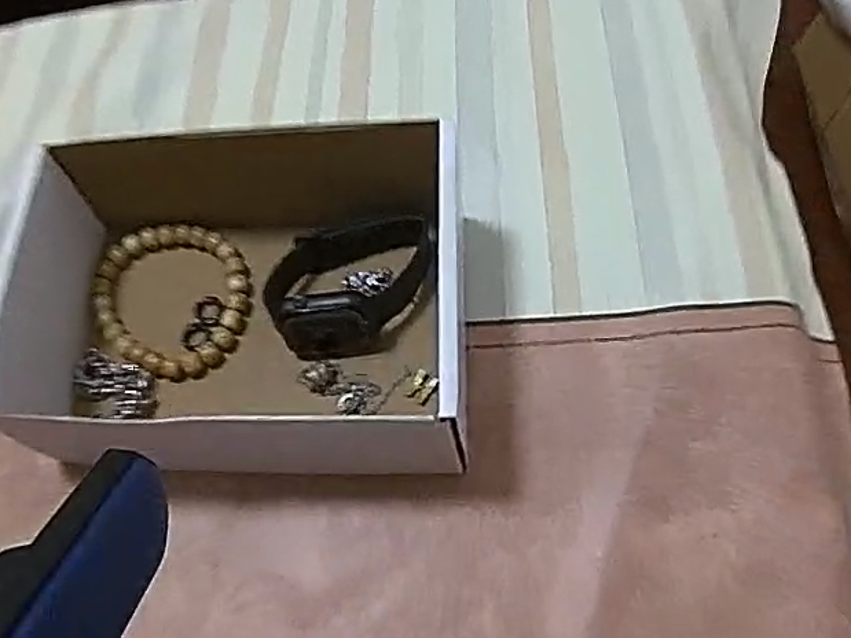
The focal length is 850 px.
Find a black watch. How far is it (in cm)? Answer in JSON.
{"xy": [326, 327], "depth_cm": 33.1}
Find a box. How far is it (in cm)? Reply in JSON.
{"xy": [264, 191], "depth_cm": 35.1}
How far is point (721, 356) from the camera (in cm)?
34.2
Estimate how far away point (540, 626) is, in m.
0.29
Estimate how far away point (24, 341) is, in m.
0.29
